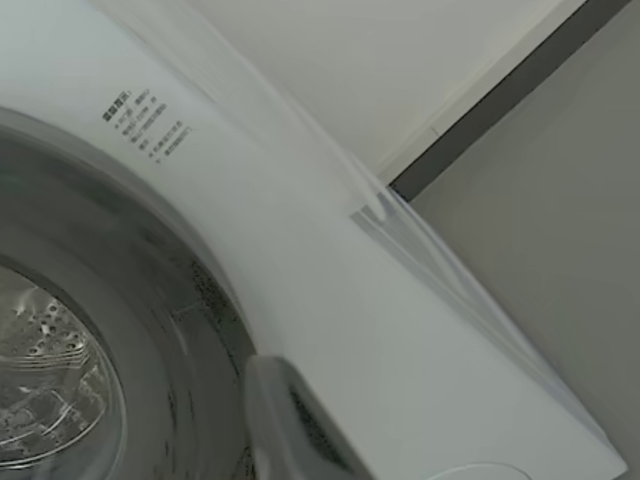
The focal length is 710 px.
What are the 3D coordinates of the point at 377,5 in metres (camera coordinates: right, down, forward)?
(0.064, -0.305, 1.036)

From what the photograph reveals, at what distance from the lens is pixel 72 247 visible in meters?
0.396

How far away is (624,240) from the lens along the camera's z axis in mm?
840

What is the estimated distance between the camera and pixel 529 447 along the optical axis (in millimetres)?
592

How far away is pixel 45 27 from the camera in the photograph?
376 millimetres

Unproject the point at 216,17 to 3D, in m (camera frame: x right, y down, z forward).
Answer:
(-0.141, -0.298, 0.997)

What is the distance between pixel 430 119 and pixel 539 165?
6.91 inches

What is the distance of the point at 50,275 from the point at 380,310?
0.724ft

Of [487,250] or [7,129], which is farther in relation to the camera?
[487,250]

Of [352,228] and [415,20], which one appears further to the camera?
[415,20]

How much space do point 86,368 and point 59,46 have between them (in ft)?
0.816

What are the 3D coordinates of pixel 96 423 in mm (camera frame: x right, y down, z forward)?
(-171, 143, 530)

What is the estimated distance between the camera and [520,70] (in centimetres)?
110.5

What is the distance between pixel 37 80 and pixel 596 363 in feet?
1.931

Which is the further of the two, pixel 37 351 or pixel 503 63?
pixel 503 63

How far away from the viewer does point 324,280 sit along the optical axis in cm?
48.5

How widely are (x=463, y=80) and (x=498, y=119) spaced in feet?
0.256

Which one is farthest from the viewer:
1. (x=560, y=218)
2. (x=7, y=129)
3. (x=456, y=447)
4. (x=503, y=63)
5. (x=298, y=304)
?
(x=503, y=63)

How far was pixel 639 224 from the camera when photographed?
841mm

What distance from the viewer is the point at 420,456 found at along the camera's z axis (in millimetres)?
574

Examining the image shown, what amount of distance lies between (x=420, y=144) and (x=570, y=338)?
42.8 cm

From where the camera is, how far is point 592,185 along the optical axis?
923 mm

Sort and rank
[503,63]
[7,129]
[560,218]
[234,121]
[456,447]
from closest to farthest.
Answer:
[7,129]
[234,121]
[456,447]
[560,218]
[503,63]
